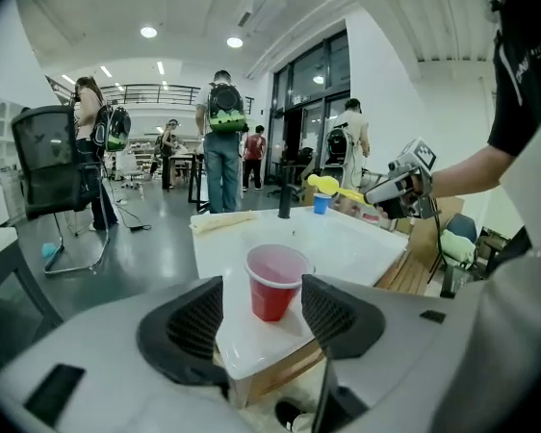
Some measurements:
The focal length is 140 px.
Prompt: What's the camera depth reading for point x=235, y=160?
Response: 1417 mm

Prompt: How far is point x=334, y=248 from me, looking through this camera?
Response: 371 mm

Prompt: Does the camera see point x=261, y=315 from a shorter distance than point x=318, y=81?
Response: yes

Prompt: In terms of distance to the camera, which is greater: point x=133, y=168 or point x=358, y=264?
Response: point x=133, y=168

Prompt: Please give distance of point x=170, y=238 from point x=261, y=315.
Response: 1324 mm

